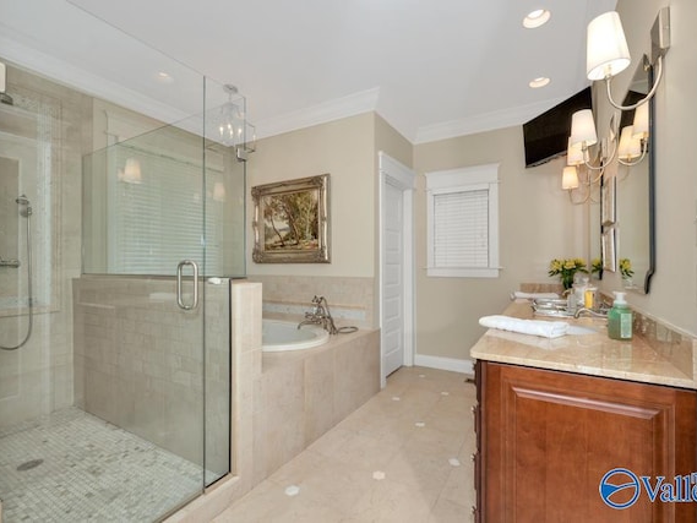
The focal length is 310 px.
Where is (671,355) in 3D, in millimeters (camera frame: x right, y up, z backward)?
(1049, -305, -978)

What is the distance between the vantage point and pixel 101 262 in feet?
7.67

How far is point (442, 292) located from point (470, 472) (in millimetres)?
2022

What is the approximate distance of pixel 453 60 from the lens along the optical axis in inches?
98.7

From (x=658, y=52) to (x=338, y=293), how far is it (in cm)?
265

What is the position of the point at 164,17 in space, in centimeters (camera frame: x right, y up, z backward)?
(-122, 162, -215)

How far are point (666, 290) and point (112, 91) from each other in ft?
10.9

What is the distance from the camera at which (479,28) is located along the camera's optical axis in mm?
2160

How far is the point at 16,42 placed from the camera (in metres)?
1.43

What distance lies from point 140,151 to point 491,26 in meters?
2.57

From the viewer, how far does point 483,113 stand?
3310mm

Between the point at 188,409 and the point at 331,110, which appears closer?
the point at 188,409

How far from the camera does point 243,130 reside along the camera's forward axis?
2180 mm

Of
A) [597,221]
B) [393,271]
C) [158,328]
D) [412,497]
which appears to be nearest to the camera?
[412,497]

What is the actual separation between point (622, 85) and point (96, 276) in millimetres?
3576

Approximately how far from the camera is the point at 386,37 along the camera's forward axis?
7.45ft

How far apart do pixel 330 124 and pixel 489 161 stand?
176cm

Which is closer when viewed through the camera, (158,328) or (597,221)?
(158,328)

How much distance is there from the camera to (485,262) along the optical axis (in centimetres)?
338

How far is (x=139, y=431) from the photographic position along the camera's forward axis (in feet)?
6.60

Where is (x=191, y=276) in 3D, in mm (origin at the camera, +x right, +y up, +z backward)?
(-862, -81, -1776)

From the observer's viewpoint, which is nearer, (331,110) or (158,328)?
(158,328)

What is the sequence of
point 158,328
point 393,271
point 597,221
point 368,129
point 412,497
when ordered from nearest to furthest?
point 412,497
point 158,328
point 597,221
point 368,129
point 393,271
